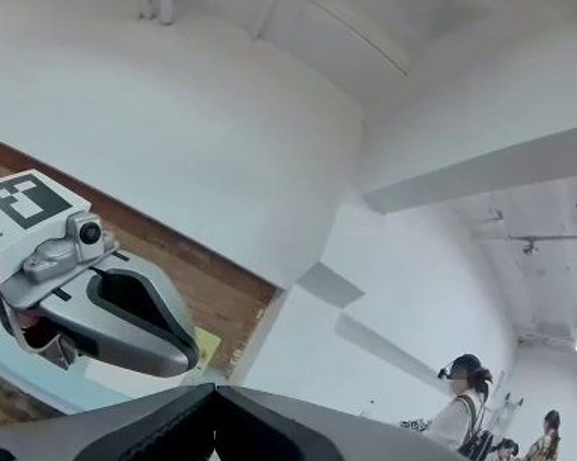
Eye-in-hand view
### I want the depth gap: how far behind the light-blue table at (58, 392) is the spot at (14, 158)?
0.478 metres behind.

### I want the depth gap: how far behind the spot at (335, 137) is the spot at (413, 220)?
0.295 metres behind.

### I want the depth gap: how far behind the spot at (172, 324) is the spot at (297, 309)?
1.215 metres behind.

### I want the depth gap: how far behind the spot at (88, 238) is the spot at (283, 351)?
1.138 metres behind.

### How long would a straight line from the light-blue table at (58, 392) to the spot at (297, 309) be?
The distance is about 1.232 metres.

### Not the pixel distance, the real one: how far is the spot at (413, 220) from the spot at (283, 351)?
roughly 1.563 metres

